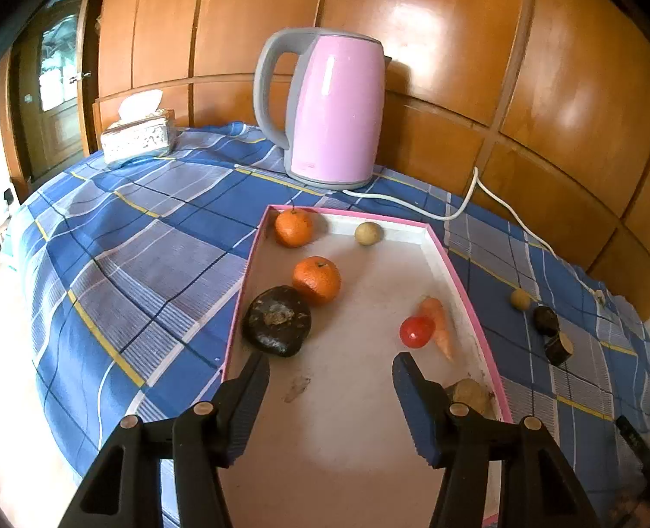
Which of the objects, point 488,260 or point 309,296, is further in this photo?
point 488,260

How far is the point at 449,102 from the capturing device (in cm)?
39.6

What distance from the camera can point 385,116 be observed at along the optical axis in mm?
468

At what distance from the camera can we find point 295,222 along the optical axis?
0.850 feet

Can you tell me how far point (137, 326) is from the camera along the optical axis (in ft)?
0.58

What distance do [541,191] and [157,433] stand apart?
2.082 ft

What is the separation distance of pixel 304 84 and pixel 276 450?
397 millimetres

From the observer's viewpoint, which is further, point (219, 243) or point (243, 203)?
point (243, 203)

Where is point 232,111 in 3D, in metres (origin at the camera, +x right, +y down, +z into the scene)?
(-0.247, -0.412, 0.597)

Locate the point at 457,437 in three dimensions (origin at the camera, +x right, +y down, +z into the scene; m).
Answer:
(0.038, 0.049, 0.057)

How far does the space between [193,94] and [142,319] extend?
0.72 m

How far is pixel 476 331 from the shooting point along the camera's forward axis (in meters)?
0.19

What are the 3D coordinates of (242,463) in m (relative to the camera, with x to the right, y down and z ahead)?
(-0.051, 0.118, 0.120)

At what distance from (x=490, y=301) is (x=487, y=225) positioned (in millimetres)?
212

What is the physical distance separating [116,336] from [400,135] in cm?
55.1

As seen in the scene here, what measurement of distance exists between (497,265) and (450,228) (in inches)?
3.58

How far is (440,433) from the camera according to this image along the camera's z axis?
6.1 cm

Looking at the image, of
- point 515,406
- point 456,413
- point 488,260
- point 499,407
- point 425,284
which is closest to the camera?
point 456,413

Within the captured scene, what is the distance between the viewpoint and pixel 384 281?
25.5 cm

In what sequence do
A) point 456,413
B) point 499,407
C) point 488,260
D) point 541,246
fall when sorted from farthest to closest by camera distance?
point 541,246
point 488,260
point 499,407
point 456,413

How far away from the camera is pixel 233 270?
24.4cm

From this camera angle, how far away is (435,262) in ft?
0.89
